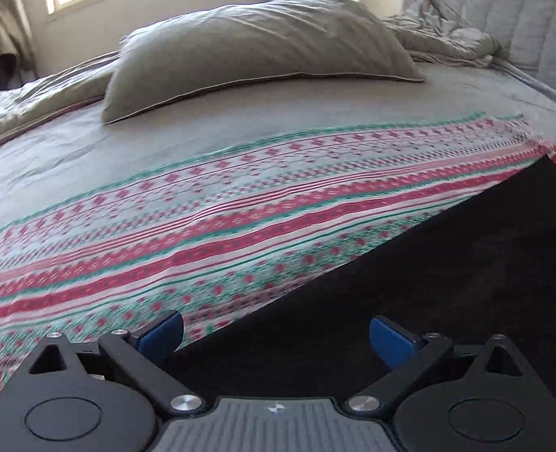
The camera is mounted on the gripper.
Operator: Tell me: point (239, 355) or point (74, 358), which is nearer the camera?
Robot: point (74, 358)
Operator: Of point (165, 11) and point (482, 68), which one is farther from the camera?
Robot: point (165, 11)
Operator: Need depth of point (440, 166) from the camera. [meters]
Robot: 0.310 meters
Operator: Of the two, point (534, 195) and point (311, 84), which one is farther back?
Robot: point (311, 84)
